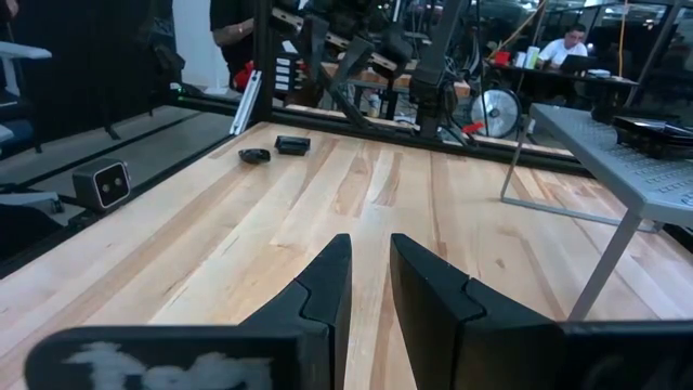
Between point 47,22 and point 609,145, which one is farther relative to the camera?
point 47,22

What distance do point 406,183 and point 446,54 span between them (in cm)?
26.7

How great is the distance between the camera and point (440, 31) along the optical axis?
0.642 meters

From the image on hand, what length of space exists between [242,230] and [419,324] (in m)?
0.348

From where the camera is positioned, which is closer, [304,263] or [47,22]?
[304,263]

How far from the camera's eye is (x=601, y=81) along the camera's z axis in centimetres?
319.3

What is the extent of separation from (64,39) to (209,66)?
4.288 feet

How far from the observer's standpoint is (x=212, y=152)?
0.594 metres

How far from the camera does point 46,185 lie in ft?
7.016

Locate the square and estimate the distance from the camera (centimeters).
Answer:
[292,144], 63.1 centimeters

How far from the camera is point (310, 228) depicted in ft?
1.388

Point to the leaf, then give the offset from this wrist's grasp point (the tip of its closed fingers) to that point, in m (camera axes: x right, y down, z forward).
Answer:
(253, 155), offset (-0.157, -0.083, 0.462)

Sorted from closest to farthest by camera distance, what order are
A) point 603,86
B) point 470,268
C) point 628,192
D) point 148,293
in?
point 628,192, point 148,293, point 470,268, point 603,86

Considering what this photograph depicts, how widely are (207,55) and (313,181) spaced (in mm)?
3673

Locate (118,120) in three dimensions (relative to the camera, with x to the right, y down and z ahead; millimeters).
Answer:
(-2053, -680, 3180)

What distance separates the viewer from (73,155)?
2579 mm

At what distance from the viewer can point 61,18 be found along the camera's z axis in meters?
2.507

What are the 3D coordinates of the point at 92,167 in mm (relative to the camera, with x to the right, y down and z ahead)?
(-270, -30, 374)

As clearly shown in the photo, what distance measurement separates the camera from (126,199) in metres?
0.423
